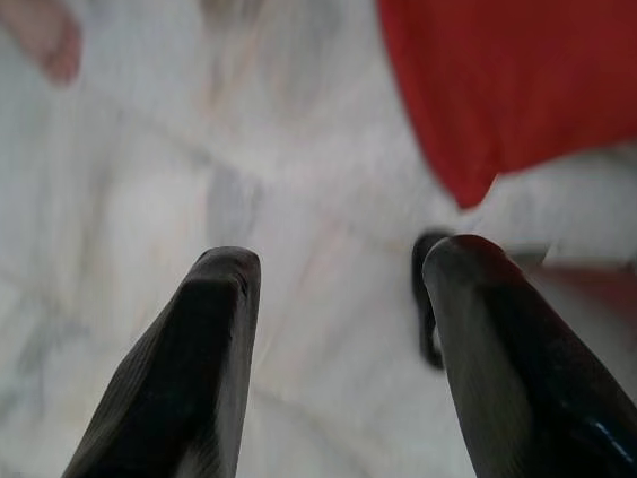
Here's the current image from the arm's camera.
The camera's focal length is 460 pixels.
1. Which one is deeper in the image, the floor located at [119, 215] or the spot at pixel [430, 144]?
the floor located at [119, 215]
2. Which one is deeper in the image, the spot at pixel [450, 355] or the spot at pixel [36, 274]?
the spot at pixel [36, 274]
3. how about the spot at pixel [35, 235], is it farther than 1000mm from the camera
nope
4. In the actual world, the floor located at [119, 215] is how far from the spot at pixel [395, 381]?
468mm
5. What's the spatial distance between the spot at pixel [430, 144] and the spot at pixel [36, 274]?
614mm
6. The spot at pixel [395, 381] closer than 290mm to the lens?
nope
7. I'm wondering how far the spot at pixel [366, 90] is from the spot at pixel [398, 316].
312mm
